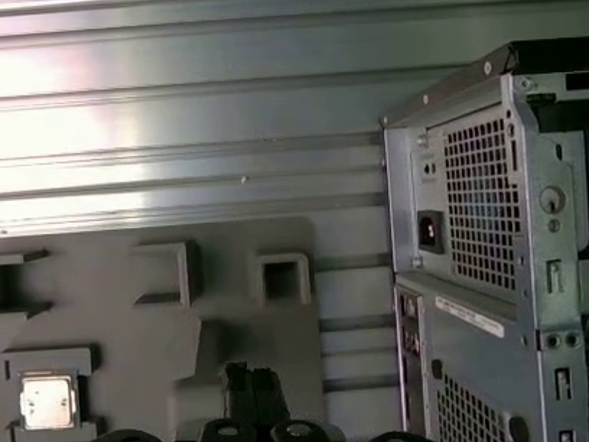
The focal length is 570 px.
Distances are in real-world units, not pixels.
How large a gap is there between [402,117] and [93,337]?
0.232 metres

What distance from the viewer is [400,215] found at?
0.370 metres

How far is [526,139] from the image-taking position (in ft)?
0.686

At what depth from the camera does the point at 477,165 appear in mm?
279

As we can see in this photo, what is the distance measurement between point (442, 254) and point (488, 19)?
16.4 centimetres

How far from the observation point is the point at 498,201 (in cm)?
25.4

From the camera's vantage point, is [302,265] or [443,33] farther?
[443,33]

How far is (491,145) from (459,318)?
81 mm

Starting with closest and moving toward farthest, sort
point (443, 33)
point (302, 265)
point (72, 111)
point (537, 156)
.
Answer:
1. point (537, 156)
2. point (302, 265)
3. point (72, 111)
4. point (443, 33)

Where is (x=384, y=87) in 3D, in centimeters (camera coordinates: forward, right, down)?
(37.7, 5.8, -8.6)

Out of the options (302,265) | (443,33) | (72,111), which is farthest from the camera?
(443,33)

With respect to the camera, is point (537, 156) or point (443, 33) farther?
point (443, 33)

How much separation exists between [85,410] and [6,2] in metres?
0.269

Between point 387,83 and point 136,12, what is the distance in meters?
0.169

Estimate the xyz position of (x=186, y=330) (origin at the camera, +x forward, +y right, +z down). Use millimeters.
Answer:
(362, -69, 70)

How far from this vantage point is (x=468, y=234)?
29.7 cm

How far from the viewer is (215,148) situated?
0.367 metres

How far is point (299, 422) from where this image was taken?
123 mm

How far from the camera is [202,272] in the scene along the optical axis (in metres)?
0.363

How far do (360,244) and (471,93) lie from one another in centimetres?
14.9

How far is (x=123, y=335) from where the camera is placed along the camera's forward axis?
35.6 centimetres

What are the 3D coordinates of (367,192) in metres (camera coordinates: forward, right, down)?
(0.379, 0.046, -0.018)
